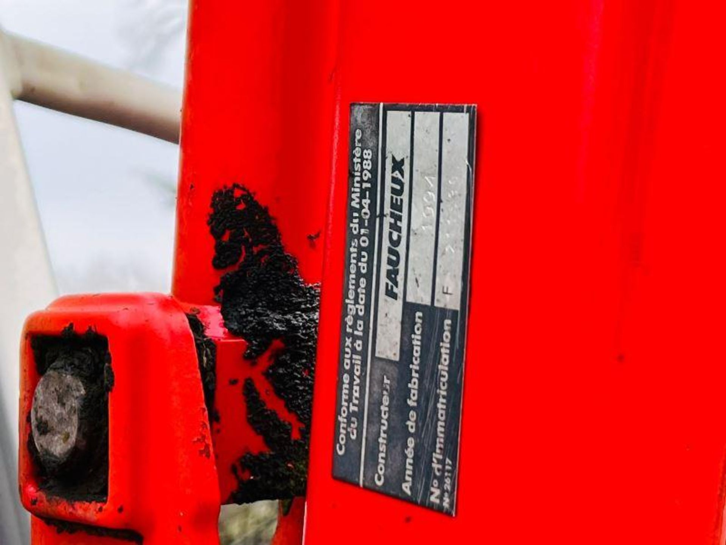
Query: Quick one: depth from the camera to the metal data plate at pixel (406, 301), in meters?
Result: 0.331
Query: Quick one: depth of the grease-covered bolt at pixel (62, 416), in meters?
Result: 0.379
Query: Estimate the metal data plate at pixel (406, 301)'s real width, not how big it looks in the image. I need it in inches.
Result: 1.2
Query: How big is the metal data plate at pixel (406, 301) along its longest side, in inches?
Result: 3.7
